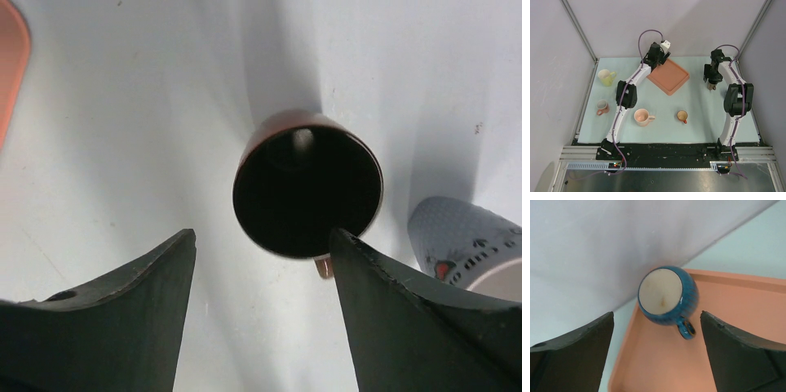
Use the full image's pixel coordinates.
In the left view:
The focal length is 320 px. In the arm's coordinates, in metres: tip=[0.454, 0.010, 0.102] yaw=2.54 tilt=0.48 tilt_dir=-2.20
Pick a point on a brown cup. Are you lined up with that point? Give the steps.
Brown cup: at (308, 183)
Going straight down, the gripper lands at: (261, 207)
Error right in the picture ≈ 0.031 m
Error up in the picture ≈ -0.006 m (as if seen from straight overhead; perspective puts the point's pixel above the landing spot)
Picture right, in the arm's axes = (cos(yaw), sin(yaw)) = (cos(2.54), sin(2.54)) = (-0.824, 0.566)
Picture up, in the arm's axes = (-sin(yaw), cos(yaw)) = (-0.566, -0.824)
Move = error right * picture right + error up * picture up = 0.031 * (-0.824, 0.566) + (-0.006) * (-0.566, -0.824) = (-0.022, 0.022) m
Goal = tip + move = (0.454, 0.010) + (-0.022, 0.022) = (0.432, 0.032) m
Distance to move = sqrt((-0.022)^2 + 0.022^2) = 0.031 m
Lined up (within 0.02 m)? 0.031 >= 0.02, so no
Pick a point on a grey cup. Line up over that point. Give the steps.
Grey cup: at (469, 240)
Going straight down, the gripper lands at: (261, 207)
Error right in the picture ≈ 0.119 m
Error up in the picture ≈ -0.025 m
Picture right, in the arm's axes = (cos(yaw), sin(yaw)) = (cos(2.54), sin(2.54)) = (-0.824, 0.566)
Picture up, in the arm's axes = (-sin(yaw), cos(yaw)) = (-0.566, -0.824)
Move = error right * picture right + error up * picture up = 0.119 * (-0.824, 0.566) + (-0.025) * (-0.566, -0.824) = (-0.084, 0.088) m
Goal = tip + move = (0.454, 0.010) + (-0.084, 0.088) = (0.370, 0.098) m
Distance to move = sqrt((-0.084)^2 + 0.088^2) = 0.122 m
Lined up before moving (within 0.02 m)? 0.122 >= 0.02, so no
